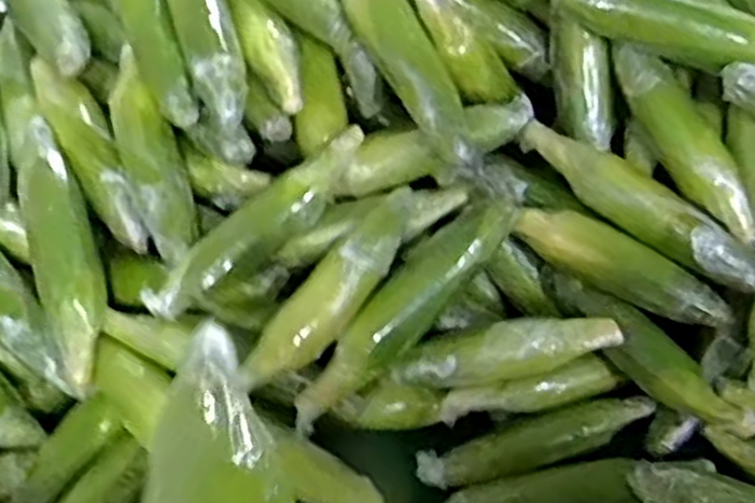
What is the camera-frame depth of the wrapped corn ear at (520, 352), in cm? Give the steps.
Edge pixels: (389, 373), (621, 331)
True size across the line of sight: about 21.5 cm
Apparent size = sqrt((621 - 389)^2 + (373 - 331)^2) = 236 px
Focal length: about 830 px
Depth = focal length * true size / apparent size = 830 * 21.5 / 236 = 75.6 cm
